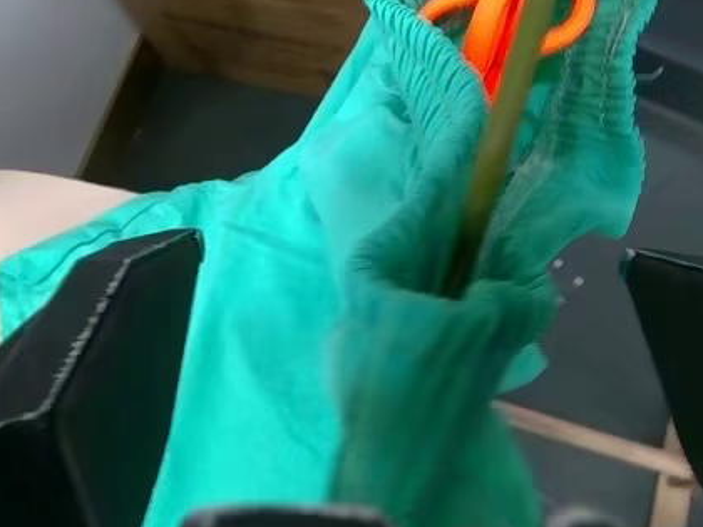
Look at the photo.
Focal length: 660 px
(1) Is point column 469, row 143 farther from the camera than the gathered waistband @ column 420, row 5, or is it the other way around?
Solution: gathered waistband @ column 420, row 5
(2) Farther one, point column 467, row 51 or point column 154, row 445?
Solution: point column 467, row 51
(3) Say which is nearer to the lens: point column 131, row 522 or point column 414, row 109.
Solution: point column 131, row 522
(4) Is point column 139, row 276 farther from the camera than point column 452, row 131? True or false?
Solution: False
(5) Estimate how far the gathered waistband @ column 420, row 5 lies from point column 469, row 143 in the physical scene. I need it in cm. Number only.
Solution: 4.3
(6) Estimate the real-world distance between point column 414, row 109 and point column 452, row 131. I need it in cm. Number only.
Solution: 2.0
